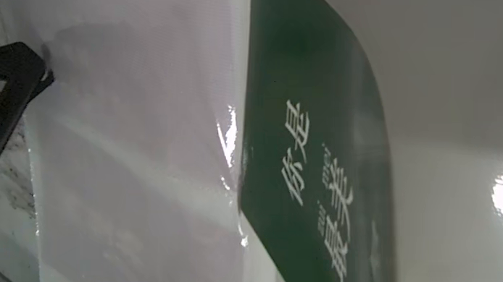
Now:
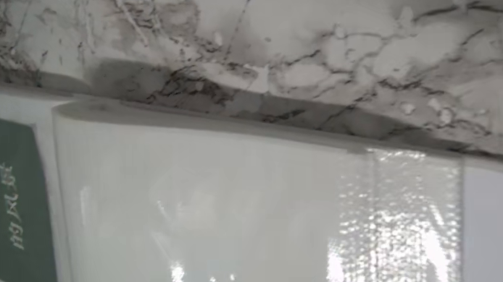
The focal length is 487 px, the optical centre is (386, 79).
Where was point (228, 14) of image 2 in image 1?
out of view
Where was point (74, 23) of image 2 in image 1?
out of view
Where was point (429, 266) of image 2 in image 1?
out of view
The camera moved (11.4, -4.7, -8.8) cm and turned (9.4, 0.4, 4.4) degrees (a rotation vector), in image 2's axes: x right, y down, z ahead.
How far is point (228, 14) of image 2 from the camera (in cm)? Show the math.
Same point in image 1: out of view, so can't triangulate
Depth by eye ≈ 19.9 cm
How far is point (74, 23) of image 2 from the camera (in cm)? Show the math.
Same point in image 1: out of view, so can't triangulate
Depth by eye ≈ 24.7 cm
